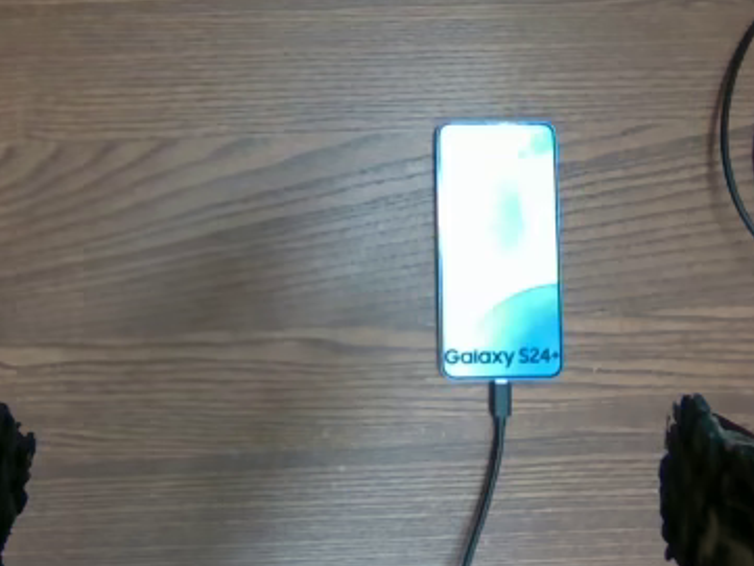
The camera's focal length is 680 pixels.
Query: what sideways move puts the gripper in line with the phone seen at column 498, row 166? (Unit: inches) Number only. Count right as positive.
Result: 3.5
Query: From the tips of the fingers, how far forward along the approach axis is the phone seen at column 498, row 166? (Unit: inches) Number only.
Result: 12.4
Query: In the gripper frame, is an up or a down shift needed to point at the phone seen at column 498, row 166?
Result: down
